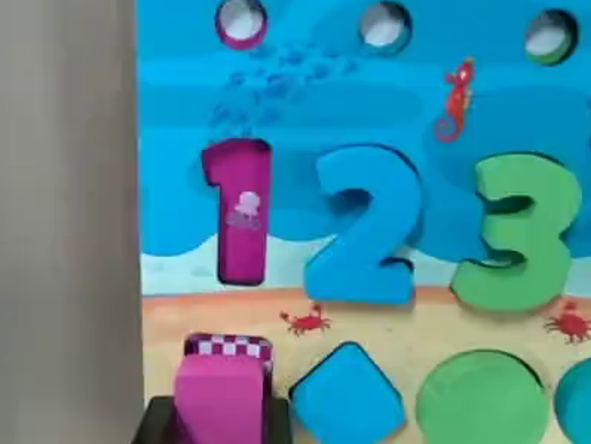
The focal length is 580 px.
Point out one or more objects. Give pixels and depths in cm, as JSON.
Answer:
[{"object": "blue-and-tan toy board", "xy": [452, 248], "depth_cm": 14.3}]

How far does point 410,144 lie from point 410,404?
0.069 meters

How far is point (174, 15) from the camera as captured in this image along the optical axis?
126 millimetres

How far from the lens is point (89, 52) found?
13.5cm

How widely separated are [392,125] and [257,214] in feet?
0.124

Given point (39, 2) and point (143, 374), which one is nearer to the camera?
point (39, 2)

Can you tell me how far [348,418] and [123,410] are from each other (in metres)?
0.065

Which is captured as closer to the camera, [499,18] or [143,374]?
[499,18]

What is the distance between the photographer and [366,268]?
0.140m

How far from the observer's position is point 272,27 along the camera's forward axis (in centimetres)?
12.7

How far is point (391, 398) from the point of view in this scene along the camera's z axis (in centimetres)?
15.0

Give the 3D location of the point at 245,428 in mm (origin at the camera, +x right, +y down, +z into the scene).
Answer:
(-12, 52, 142)

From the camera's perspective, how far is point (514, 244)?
0.141 metres

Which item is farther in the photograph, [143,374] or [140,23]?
[143,374]

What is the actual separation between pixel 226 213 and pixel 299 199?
18 mm

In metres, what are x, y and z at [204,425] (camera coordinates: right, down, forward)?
(-0.023, 0.051, 0.141)

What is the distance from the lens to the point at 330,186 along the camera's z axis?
135 mm

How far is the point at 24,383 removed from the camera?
0.160m
